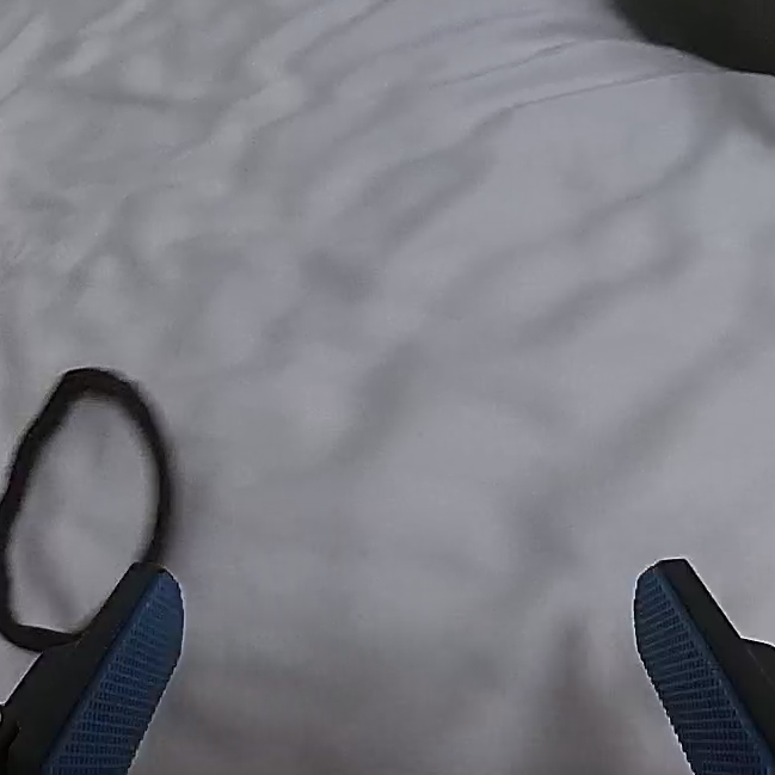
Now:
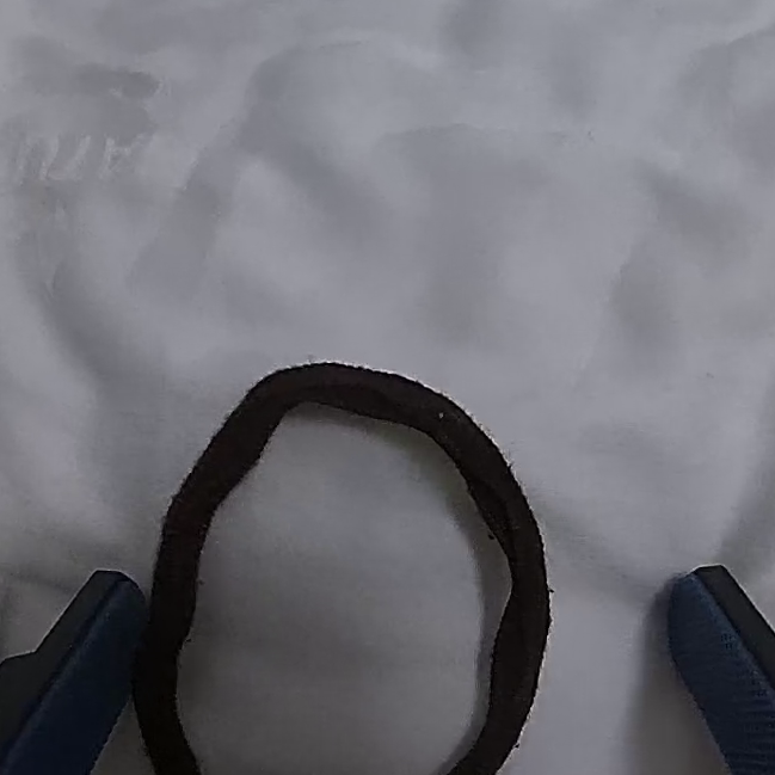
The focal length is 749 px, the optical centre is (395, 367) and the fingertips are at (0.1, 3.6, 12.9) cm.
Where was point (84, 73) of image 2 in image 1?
[37, 198]
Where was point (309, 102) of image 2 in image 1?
[142, 221]
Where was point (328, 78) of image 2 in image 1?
[156, 206]
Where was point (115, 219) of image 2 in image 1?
[36, 286]
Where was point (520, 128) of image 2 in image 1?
[248, 231]
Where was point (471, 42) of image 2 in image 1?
[241, 177]
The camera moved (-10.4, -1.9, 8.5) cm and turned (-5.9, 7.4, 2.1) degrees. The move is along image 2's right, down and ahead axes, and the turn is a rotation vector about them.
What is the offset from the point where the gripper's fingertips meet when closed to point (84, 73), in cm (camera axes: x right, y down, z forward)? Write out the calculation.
Same point in image 1: (37, 198)
Lens distortion: too large to triangulate
Depth ~ 15.2 cm
Right of the camera ~ -7.2 cm
Down from the camera ~ -6.8 cm
Offset = (right, down, depth) - fingertips = (-7.2, -6.8, 15.2) - (0.1, 3.6, 12.9) = (-7.3, -10.4, 2.3) cm
Between the fingers? no
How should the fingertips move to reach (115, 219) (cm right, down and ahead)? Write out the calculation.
Same point in image 1: (36, 286)
Lens distortion: too large to triangulate
Depth ~ 13.5 cm
Right of the camera ~ -5.4 cm
Down from the camera ~ -2.9 cm
Offset = (right, down, depth) - fingertips = (-5.4, -2.9, 13.5) - (0.1, 3.6, 12.9) = (-5.5, -6.5, 0.6) cm
Between the fingers? no
